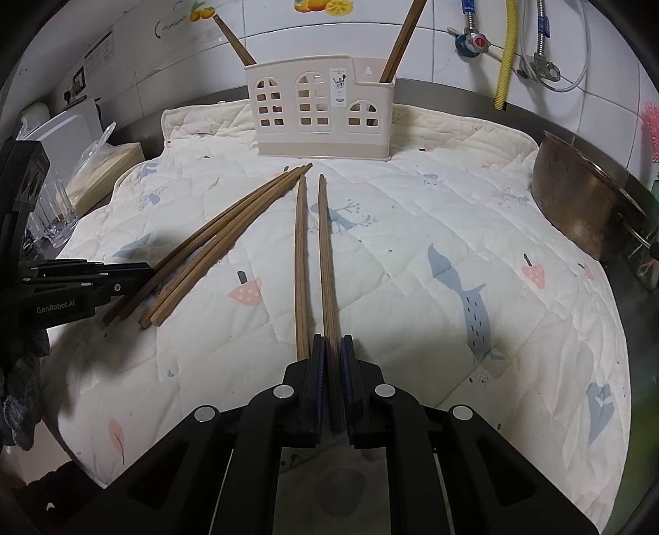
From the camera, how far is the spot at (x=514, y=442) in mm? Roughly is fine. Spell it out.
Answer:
eighty millimetres
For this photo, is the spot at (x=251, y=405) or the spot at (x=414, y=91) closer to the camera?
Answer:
the spot at (x=251, y=405)
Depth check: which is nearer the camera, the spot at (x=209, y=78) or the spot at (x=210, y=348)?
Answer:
the spot at (x=210, y=348)
